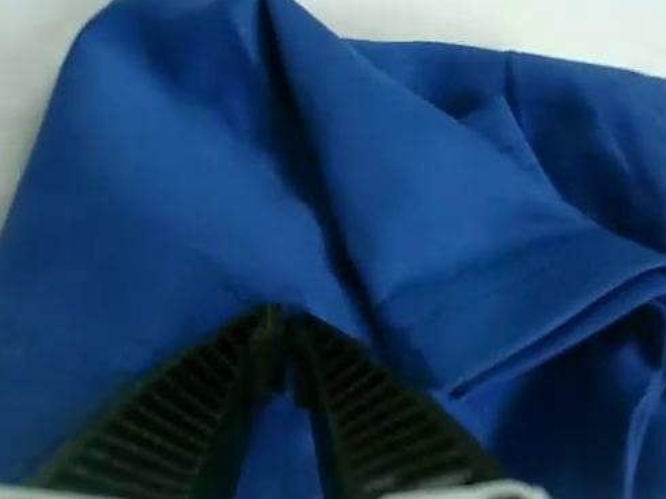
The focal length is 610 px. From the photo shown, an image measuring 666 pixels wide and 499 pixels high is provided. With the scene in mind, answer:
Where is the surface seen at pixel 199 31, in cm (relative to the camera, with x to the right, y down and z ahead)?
(-3.6, -5.8, 16.1)

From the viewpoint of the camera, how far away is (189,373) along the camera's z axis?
10.9cm

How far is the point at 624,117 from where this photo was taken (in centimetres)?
17.5

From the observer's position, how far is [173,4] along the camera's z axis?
164mm

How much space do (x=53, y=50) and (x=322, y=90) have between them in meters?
0.10

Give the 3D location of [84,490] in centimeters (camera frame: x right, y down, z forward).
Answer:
(-3.3, 3.2, 8.2)

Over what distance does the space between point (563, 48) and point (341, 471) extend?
19.5 cm

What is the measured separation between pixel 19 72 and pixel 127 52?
50 millimetres

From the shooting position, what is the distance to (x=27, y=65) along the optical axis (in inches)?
7.51

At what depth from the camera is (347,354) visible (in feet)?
0.38

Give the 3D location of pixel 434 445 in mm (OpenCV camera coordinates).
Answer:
(15, 29, 93)

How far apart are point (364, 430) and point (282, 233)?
0.07 metres

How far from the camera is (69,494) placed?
0.08 metres

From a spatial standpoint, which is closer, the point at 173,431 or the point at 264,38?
the point at 173,431

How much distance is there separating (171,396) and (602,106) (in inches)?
5.63

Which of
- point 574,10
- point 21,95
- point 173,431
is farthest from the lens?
point 574,10

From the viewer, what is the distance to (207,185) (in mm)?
160

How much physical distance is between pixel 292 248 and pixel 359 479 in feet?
0.27

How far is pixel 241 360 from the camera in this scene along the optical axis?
0.12m

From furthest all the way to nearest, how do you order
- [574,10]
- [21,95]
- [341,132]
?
[574,10] → [21,95] → [341,132]

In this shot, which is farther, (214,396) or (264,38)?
(264,38)

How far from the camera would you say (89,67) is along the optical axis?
16.0 centimetres
